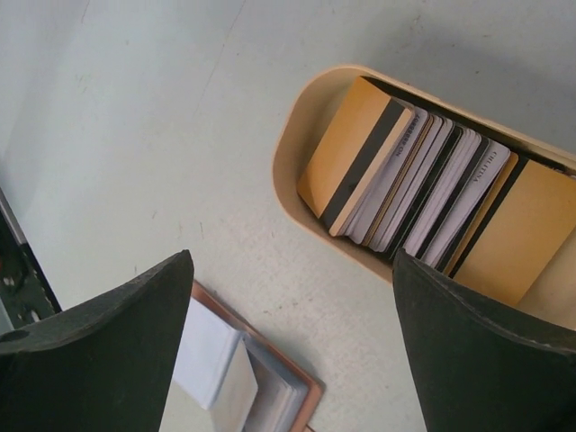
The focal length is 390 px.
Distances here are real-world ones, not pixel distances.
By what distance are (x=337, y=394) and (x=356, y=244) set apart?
129 millimetres

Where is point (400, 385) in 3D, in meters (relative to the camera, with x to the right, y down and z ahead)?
(0.077, 0.117, 0.264)

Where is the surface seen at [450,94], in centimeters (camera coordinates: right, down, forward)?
(9.8, -7.3, 23.0)

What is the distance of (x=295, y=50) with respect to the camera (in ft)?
0.939

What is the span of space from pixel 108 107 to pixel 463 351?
1.410ft

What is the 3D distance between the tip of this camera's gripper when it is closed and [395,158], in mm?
101

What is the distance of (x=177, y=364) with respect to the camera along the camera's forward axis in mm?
372

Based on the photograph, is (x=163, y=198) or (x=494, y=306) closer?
(x=494, y=306)

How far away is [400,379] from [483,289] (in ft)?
0.299

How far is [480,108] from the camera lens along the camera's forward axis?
22.2cm

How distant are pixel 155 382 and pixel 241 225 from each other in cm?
22.4

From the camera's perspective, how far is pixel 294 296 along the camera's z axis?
1.003 feet

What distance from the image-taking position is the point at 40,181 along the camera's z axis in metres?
0.513

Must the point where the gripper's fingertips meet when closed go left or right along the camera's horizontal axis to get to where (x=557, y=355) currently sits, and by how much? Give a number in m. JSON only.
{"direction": "right", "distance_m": 0.039}

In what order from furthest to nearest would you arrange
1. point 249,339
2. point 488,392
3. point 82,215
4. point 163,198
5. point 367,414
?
1. point 82,215
2. point 163,198
3. point 249,339
4. point 367,414
5. point 488,392

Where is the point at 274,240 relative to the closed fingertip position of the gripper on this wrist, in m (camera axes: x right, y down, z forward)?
(-0.012, 0.003, 0.162)

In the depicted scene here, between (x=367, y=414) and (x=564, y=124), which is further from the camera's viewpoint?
(x=367, y=414)

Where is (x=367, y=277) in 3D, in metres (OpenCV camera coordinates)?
(0.056, 0.043, 0.270)

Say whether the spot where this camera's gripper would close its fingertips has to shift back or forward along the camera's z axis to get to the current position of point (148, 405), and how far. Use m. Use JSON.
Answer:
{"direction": "back", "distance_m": 0.045}

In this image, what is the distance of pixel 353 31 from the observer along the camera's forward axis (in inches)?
10.26

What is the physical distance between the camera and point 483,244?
213 mm

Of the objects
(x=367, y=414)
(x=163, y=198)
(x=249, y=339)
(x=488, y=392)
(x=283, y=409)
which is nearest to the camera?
(x=488, y=392)

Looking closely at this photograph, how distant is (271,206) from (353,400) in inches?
6.27

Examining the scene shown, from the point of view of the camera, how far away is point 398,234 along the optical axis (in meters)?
0.226

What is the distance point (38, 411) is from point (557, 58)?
10.05 inches

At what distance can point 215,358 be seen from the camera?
0.346 m
